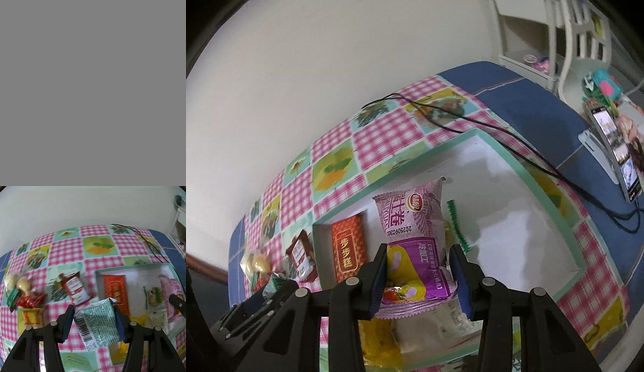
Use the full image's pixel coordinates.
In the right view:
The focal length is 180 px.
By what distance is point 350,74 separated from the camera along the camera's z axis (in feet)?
1.046

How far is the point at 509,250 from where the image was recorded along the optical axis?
173 mm

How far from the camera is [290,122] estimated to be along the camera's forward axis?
0.336 metres

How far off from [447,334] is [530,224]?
0.155m

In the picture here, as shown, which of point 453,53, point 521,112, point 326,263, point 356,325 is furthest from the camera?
point 453,53

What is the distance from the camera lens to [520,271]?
159mm

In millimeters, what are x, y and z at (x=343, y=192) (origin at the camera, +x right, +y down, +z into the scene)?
(-130, -15, 290)

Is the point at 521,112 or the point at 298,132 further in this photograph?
the point at 298,132

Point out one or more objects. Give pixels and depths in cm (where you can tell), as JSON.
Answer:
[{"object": "black cable", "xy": [472, 120]}, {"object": "tray", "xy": [500, 149], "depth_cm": 20.4}, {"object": "stand", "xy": [599, 155]}, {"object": "orange-red packet", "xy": [349, 249], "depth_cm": 22.3}, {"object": "purple snack packet", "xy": [411, 228], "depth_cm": 11.0}]

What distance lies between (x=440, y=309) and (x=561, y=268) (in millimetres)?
146

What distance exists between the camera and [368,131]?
0.339m

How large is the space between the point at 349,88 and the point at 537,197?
44.9 centimetres

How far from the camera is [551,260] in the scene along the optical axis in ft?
0.491

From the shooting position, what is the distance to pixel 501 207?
0.648 feet

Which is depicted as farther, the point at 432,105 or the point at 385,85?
the point at 385,85

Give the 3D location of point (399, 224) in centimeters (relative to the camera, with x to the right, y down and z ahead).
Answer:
(-1.2, 1.5, 11.3)

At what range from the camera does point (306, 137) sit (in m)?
0.387

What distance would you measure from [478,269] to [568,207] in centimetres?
18.6
